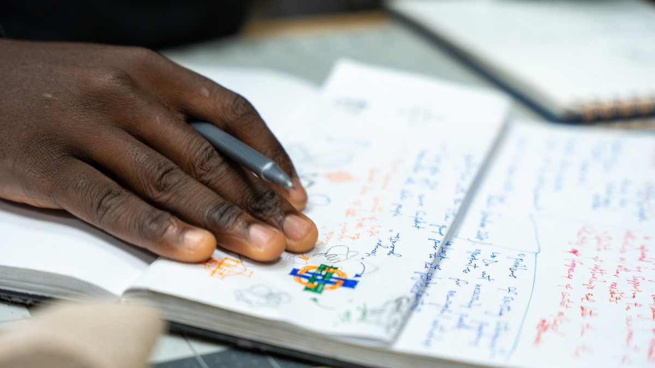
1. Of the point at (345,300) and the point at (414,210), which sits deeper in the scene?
Between the point at (345,300) and the point at (414,210), the greater distance from the camera belongs to the point at (414,210).
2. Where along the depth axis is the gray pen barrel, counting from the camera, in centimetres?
The camera is separated from the gray pen barrel by 35.7 cm.
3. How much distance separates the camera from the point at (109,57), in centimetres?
The point at (109,57) sits 39.6 cm from the camera.
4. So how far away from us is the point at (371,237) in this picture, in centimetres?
The image puts the point at (371,237) at a depth of 36.1 cm.
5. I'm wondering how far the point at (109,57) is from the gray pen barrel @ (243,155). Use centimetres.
Going straight from the gray pen barrel @ (243,155) to the point at (109,57) covers 10.4 cm.
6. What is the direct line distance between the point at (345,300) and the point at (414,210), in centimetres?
A string stretched from the point at (345,300) to the point at (414,210) would measure 9.2 cm.
